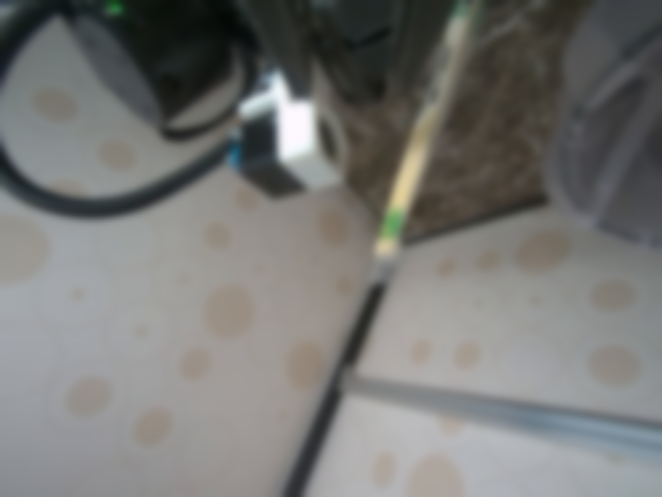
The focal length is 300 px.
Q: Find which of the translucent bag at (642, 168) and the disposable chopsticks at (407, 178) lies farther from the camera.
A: the translucent bag
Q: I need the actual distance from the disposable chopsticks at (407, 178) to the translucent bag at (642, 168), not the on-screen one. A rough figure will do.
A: 40 cm
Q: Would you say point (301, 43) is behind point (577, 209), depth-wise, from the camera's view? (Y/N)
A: N
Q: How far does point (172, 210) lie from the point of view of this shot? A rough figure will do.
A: 65 cm
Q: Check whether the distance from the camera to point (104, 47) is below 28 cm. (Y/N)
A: Y
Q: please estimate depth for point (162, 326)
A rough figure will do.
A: 60 cm
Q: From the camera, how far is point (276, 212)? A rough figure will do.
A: 79 cm
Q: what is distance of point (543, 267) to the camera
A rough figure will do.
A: 56 cm
